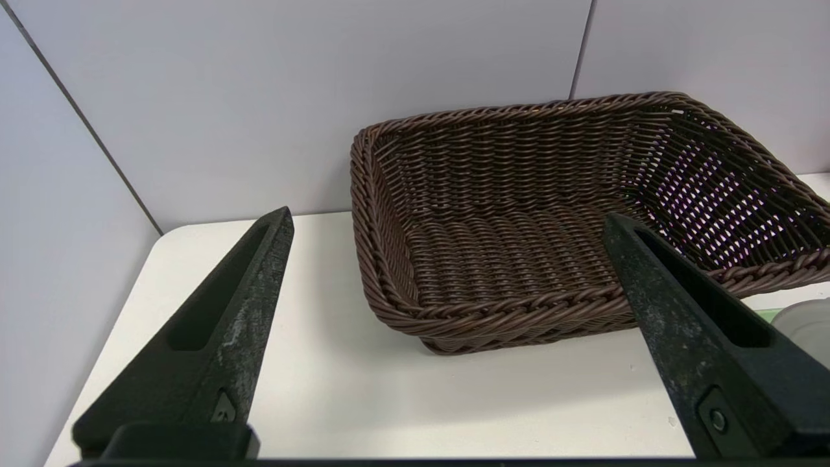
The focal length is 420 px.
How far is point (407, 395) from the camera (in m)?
0.295
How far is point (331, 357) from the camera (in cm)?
31.9
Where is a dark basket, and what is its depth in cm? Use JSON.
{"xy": [491, 183], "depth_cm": 38.1}
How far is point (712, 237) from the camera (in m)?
0.326
